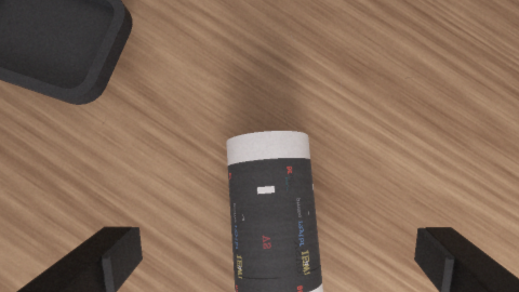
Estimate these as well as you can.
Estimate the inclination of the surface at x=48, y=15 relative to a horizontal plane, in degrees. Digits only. 0
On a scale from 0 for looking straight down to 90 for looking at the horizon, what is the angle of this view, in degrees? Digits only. 10
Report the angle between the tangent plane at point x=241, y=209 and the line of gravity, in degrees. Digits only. 46
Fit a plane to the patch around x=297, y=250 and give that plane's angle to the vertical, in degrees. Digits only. 65
